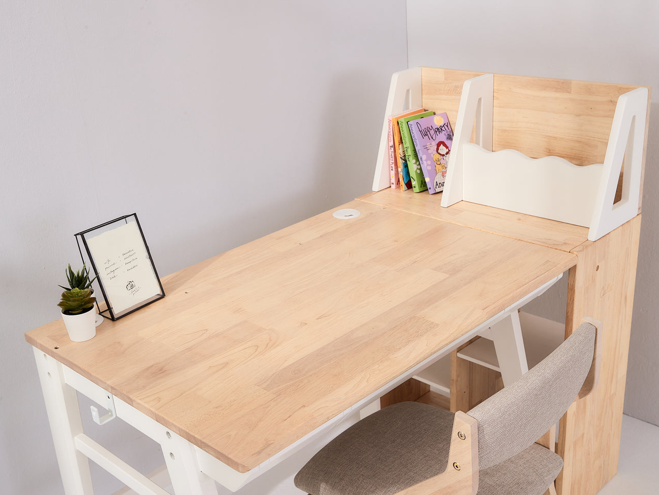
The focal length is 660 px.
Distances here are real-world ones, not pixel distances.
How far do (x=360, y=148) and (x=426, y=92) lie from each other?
0.51 m

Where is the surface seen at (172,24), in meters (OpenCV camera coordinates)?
(-0.44, -0.62, 1.86)

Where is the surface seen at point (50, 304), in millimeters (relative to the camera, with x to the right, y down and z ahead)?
(-754, 154, 1787)

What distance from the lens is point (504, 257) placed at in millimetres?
1553

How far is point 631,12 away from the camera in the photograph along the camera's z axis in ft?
6.42

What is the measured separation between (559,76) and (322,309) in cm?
132

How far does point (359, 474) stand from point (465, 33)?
164 centimetres

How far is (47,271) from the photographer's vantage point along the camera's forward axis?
1.76m

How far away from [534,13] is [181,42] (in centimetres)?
115

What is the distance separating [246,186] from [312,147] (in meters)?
0.32

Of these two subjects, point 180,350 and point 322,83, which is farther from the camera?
point 322,83

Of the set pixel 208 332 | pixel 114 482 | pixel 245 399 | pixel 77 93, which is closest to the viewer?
pixel 245 399

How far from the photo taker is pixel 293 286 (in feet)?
4.87

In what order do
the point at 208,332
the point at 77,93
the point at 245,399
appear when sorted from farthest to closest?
the point at 77,93 → the point at 208,332 → the point at 245,399

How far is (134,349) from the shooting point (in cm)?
126

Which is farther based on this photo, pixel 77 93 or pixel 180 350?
pixel 77 93

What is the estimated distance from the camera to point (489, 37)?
7.61 ft

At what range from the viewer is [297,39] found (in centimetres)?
221

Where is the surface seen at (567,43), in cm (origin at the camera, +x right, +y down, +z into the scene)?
(76, -65, 213)

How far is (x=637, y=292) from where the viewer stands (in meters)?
2.18

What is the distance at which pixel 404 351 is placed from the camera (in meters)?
1.21

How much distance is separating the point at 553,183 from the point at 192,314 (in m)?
0.98

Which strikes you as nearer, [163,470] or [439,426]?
[439,426]
